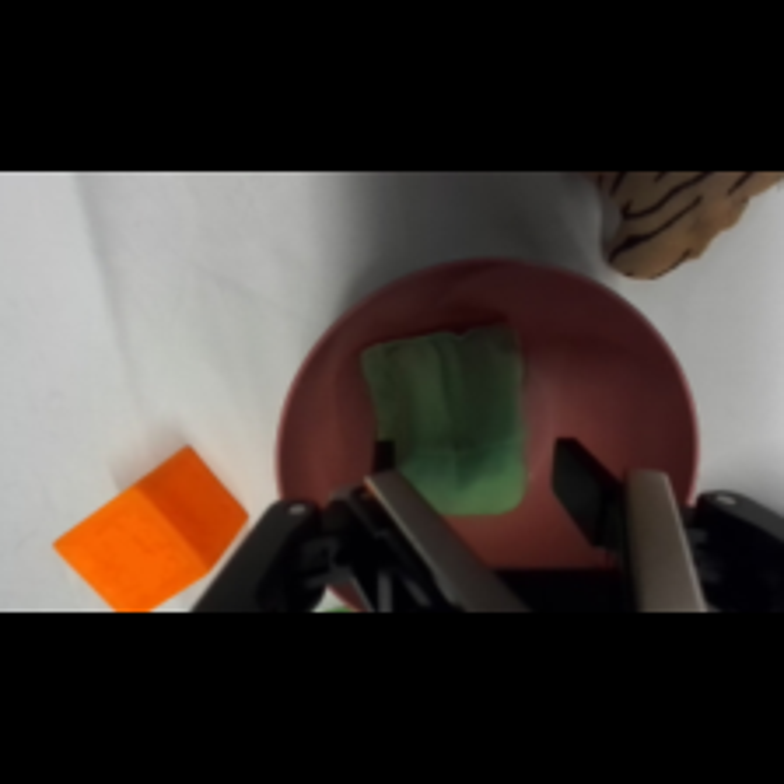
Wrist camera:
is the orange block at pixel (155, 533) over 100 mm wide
no
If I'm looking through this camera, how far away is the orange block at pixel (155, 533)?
20.2 cm from the camera.
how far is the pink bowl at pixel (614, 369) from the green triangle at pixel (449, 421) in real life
The distance is about 8.0 cm.
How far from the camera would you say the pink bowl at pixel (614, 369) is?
About 19.4 cm.
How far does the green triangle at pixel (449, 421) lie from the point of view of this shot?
Close to 19.1 cm.
